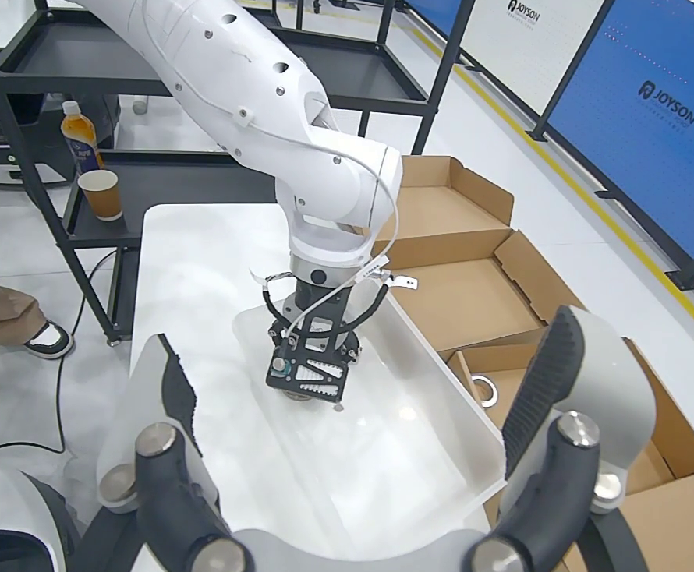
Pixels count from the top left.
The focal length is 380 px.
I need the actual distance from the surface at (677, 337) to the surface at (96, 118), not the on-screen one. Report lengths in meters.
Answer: approx. 2.38 m
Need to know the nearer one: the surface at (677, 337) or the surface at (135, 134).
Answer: the surface at (677, 337)
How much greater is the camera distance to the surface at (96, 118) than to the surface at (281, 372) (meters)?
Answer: approx. 1.03 m
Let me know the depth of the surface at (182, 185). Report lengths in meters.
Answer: approx. 0.95 m
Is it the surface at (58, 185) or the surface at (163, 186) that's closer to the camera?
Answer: the surface at (163, 186)
